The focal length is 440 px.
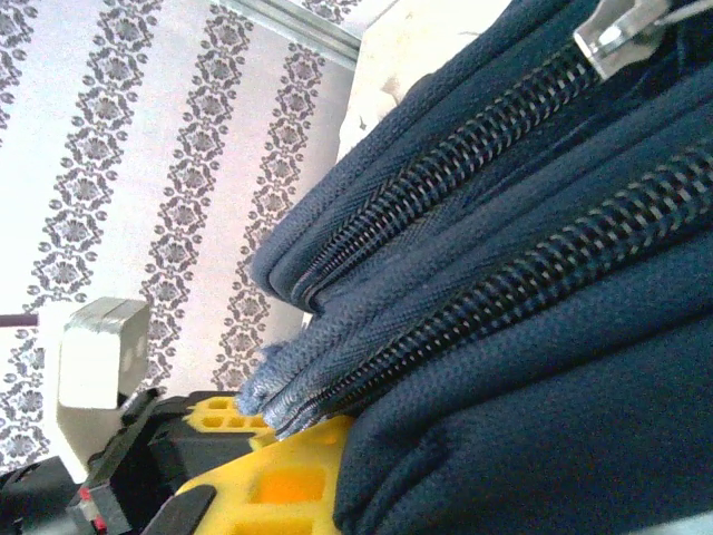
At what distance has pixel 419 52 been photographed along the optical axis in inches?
21.96

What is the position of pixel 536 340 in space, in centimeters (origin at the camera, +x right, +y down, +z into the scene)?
(2.5, 0.9, 6.1)

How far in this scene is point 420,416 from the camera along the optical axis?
0.213ft

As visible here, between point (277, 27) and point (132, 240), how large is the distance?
0.423 metres

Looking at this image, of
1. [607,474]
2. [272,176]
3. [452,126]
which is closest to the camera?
[607,474]

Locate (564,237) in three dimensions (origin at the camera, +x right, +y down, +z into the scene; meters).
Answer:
(0.029, -0.005, 0.061)

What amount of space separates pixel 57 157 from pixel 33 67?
119mm

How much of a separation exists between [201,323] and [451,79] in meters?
0.674

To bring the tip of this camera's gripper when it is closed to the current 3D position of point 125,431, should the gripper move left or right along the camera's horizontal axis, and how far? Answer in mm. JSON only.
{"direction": "left", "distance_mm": 114}

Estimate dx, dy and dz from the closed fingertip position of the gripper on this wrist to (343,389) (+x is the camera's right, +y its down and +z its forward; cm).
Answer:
(-0.3, -1.5, -1.6)

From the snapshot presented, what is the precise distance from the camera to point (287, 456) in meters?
0.072

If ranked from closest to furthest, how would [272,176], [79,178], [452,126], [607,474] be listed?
1. [607,474]
2. [452,126]
3. [79,178]
4. [272,176]

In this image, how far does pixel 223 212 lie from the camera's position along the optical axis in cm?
70.3

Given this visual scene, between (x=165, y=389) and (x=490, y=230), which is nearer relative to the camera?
(x=490, y=230)

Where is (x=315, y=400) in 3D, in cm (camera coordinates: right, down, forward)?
(-0.7, 2.3, 7.9)

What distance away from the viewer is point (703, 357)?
5.4 cm

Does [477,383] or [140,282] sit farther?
[140,282]

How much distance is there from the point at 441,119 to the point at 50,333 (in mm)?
186

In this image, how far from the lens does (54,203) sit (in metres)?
0.592

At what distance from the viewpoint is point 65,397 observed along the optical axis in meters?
0.184

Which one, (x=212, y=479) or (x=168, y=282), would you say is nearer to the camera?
(x=212, y=479)

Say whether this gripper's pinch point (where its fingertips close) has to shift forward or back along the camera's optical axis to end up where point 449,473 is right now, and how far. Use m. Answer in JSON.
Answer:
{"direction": "back", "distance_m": 0.034}

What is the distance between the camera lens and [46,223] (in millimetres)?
588

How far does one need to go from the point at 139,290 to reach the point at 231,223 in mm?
171

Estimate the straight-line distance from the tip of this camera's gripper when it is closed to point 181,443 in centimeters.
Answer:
14.0

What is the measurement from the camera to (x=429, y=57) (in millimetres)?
533

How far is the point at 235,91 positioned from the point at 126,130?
0.179 meters
